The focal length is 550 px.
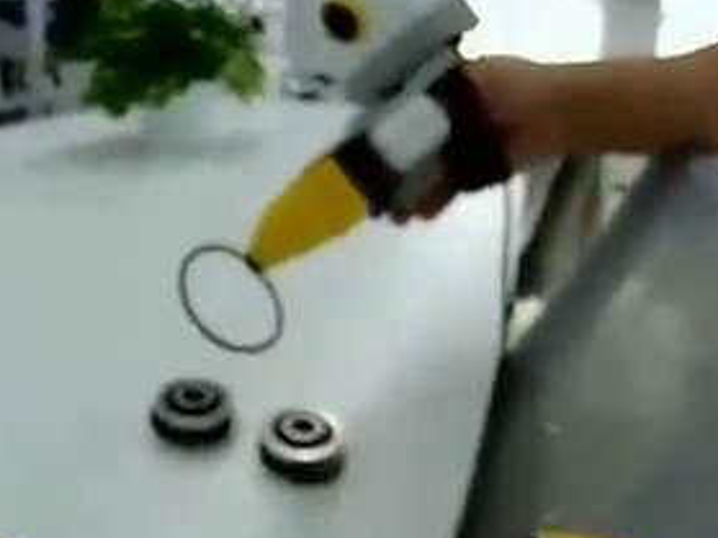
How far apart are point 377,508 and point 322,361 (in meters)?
0.129

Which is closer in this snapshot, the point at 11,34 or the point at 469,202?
the point at 469,202

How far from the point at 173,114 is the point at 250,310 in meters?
0.605

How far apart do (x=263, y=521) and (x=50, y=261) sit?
1.125ft

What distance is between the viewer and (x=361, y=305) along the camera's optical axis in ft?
1.457

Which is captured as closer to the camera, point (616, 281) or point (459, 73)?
point (459, 73)

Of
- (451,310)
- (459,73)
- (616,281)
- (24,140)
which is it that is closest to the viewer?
(459,73)

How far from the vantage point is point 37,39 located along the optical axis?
6.759 feet

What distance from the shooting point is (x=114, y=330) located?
352mm

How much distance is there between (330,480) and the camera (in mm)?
258

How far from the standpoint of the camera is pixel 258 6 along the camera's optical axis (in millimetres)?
4171

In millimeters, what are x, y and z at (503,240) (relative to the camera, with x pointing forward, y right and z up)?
(647, 174, 35)

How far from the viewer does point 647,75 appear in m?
0.285

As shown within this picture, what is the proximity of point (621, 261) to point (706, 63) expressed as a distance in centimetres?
14.1

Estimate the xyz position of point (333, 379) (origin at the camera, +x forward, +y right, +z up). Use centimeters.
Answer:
(34.0, -1.5, -6.9)

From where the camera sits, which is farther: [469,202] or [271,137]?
[271,137]

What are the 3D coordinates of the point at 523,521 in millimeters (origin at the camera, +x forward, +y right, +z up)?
(246, 87, -123)

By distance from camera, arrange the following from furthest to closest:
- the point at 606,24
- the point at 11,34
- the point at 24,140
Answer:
the point at 606,24
the point at 11,34
the point at 24,140

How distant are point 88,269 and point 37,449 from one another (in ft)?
0.775

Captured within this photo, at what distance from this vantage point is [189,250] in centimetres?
50.1

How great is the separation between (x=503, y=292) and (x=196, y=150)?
63.9 cm

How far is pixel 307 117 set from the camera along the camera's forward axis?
1435 millimetres

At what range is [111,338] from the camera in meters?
0.344
